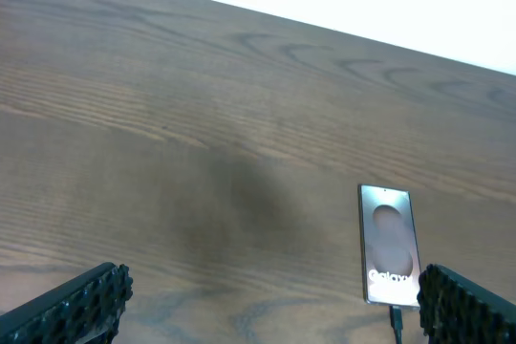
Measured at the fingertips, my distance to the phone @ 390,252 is 0.35 metres.
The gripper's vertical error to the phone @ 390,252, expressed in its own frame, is 0.20 metres down.
